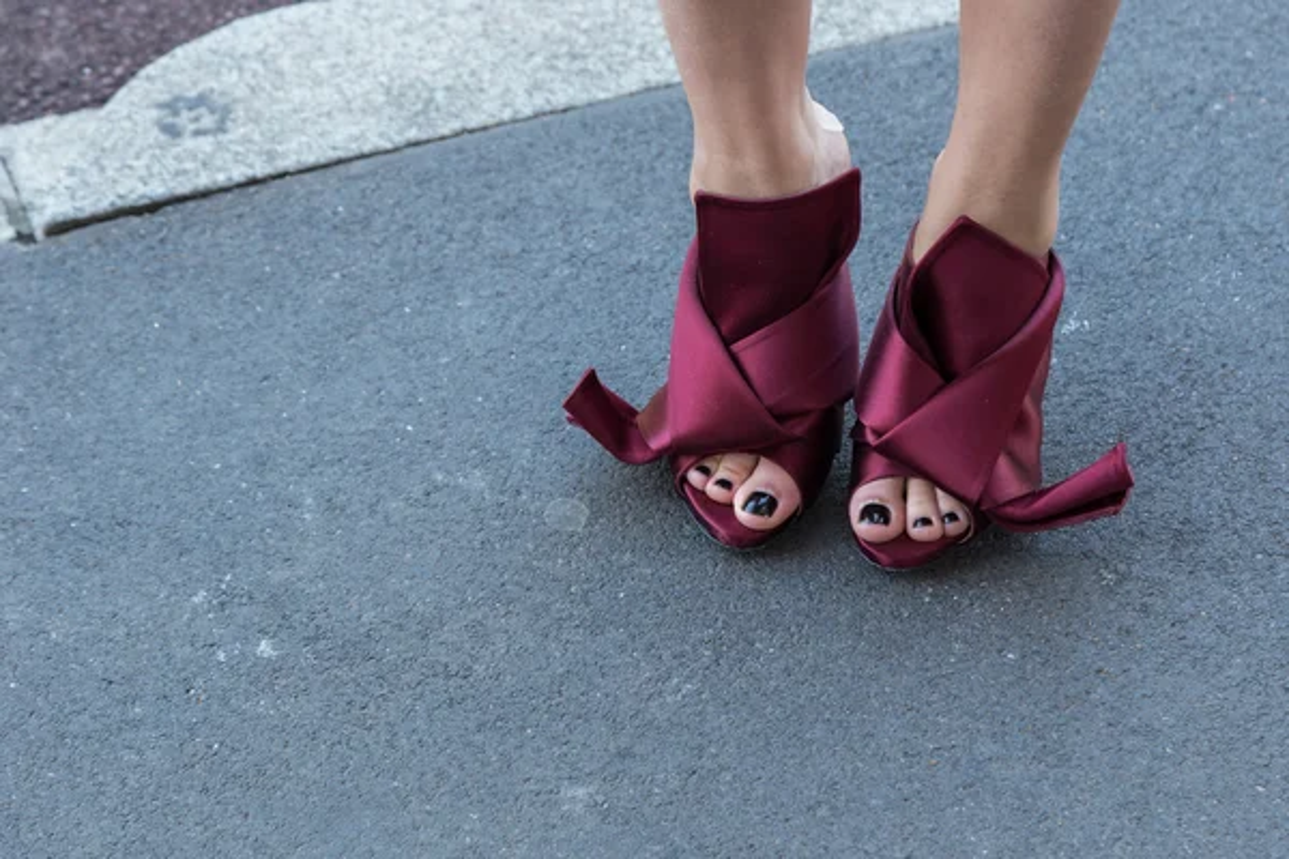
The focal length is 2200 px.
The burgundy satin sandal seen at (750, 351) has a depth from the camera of 112.8 centimetres.
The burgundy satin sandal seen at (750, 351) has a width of 9.8 centimetres.
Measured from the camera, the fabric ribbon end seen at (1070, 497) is 109.3 centimetres away.
